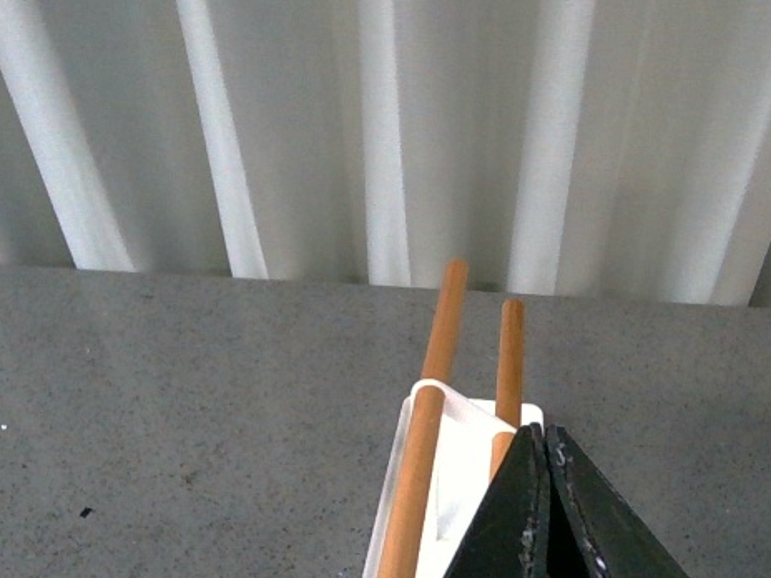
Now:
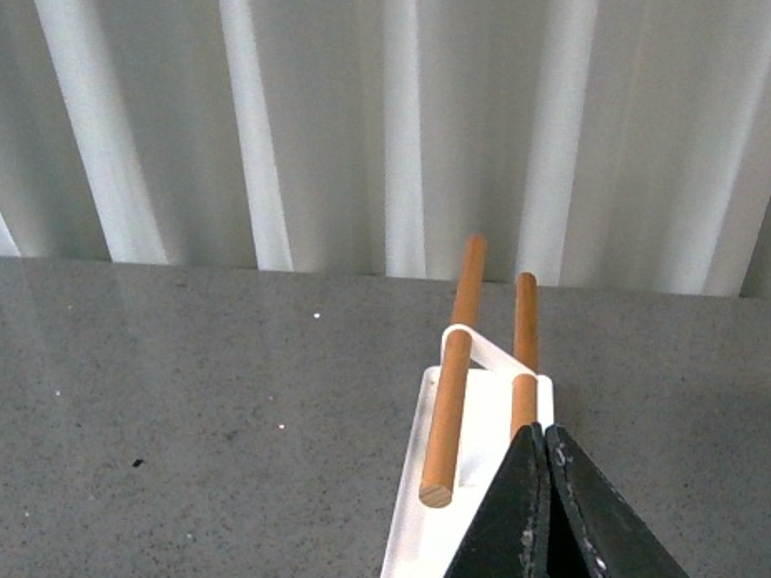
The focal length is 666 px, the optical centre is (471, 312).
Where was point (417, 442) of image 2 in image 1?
[392, 485]
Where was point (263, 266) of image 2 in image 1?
[236, 273]
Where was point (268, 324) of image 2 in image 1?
[238, 342]
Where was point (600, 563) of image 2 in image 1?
on the gripper
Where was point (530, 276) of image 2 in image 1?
[518, 303]
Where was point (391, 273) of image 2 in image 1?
[373, 280]
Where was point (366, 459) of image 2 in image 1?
[336, 506]
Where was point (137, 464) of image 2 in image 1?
[84, 513]
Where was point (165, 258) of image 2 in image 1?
[130, 264]
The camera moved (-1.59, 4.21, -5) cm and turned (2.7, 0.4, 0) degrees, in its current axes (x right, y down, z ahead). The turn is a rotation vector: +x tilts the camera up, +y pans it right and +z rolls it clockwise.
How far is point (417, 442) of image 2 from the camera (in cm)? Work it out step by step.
Same point in image 1: (392, 485)
Lens distortion: small
Corrected for the turn = (392, 485) rotated by (-2.7, -0.4, 0) degrees = (386, 519)
Disparity in y = 519 - 442 = 77 px
Pixels from centre = 519 - 312 = 207 px
Depth = (focal length * move down - pixels from centre * move ahead) / disparity = (666 * 4.21 - 207 * (-5)) / 77 = (2803.86 - (-1035)) / 77 = 3838.86 / 77 = 49.9 cm
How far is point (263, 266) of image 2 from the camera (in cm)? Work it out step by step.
Same point in image 1: (236, 273)
Lens distortion: small
Corrected for the turn = (236, 273) rotated by (-2.7, -0.4, 0) degrees = (231, 304)
Disparity in y = 304 - 266 = 38 px
Pixels from centre = 304 - 312 = -8 px
Depth = (focal length * move down - pixels from centre * move ahead) / disparity = (666 * 4.21 - (-8) * (-5)) / 38 = (2803.86 - 40) / 38 = 2763.86 / 38 = 72.7 cm
